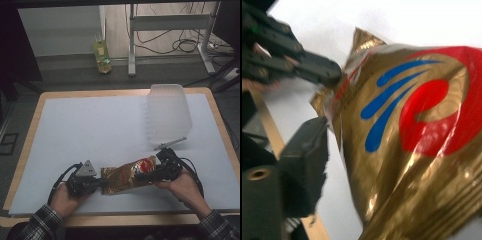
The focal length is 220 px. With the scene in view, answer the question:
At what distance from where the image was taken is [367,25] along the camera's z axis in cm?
22.7

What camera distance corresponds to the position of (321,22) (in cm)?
28.0

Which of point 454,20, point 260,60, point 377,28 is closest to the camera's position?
point 454,20

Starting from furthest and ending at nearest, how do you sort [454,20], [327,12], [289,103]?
[327,12], [289,103], [454,20]

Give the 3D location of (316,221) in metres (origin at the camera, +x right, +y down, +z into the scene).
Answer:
(-0.037, 0.084, 0.179)

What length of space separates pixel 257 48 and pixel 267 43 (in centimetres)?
1.3

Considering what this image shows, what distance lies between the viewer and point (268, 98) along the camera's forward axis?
28.9 centimetres

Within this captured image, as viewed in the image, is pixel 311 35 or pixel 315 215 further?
pixel 311 35

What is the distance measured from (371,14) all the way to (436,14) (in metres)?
0.075

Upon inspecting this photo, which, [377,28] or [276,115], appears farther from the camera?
[276,115]

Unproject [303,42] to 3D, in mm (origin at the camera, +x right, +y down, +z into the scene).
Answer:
(-77, -102, 287)

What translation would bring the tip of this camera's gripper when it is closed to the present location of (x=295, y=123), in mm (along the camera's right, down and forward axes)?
(-84, -5, 127)

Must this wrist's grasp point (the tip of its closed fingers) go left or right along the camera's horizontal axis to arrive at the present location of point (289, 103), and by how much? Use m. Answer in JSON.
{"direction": "left", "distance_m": 0.097}

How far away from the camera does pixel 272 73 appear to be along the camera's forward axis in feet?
0.660

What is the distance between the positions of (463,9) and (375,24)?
85 mm

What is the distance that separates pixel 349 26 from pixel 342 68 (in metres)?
0.058

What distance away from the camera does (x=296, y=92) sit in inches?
10.18

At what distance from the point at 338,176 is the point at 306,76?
9.7cm

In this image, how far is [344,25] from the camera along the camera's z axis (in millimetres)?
249

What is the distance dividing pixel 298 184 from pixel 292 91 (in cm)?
20.7

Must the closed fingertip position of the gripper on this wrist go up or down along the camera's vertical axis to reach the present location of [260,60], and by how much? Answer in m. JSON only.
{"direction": "up", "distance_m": 0.062}

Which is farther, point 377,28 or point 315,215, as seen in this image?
point 377,28

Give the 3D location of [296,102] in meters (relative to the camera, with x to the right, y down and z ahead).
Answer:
(-0.075, -0.020, 0.252)

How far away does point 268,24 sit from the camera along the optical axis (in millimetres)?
212

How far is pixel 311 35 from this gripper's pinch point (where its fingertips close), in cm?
22.0

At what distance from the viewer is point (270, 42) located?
0.209 m

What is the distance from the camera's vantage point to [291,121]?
0.244m
